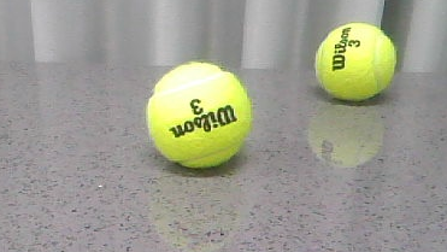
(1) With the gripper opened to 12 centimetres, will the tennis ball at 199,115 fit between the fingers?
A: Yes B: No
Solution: A: Yes
